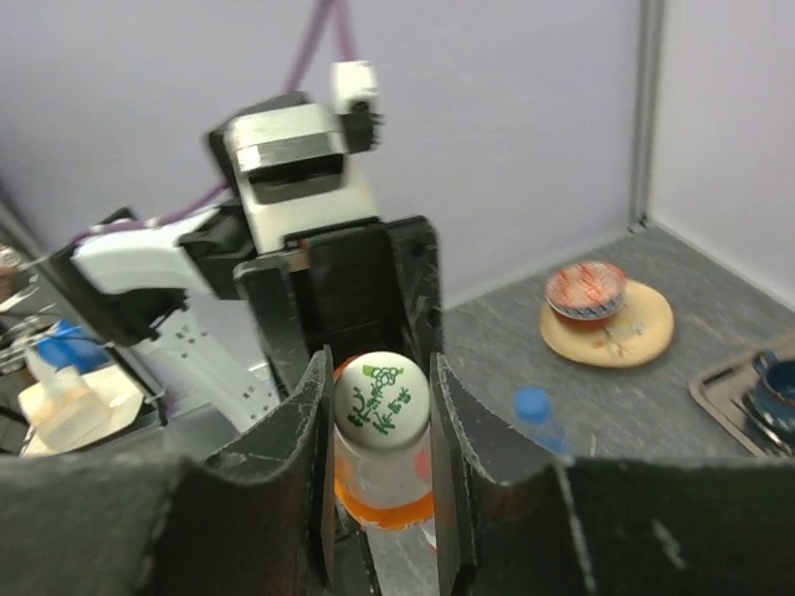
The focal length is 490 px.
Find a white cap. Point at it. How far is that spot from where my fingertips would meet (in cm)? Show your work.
Where the fingertips would meet: at (388, 367), depth ≈ 14.9 cm
White cap: at (381, 394), depth ≈ 13.4 cm
Ahead = object depth - fingertip depth = 13.4 - 14.9 = -1.5 cm
Right of the fingertips ≈ -0.2 cm
Down from the fingertips ≈ 0.6 cm
Total distance = √(ahead² + right² + down²) = √((-1.5)² + (-0.2)² + 0.6²) = 1.6 cm
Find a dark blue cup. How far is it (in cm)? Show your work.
Position in the image: (774, 391)
Edges: (773, 353), (773, 427)
Size in pixels = 427 - 353 = 74 px
Actual size ≈ 9.3 cm
Distance from the camera = focal length × actual size / size in pixels = 490 × 9.3 / 74 = 61.6 cm
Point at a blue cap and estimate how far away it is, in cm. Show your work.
Position in the image: (531, 404)
Edges: (514, 406), (549, 406)
Size in pixels = 549 - 514 = 35 px
Actual size ≈ 3.2 cm
Distance from the camera = focal length × actual size / size in pixels = 490 × 3.2 / 35 = 44.8 cm
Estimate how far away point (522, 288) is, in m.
0.91
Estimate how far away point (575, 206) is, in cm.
96.0
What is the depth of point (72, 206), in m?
0.69
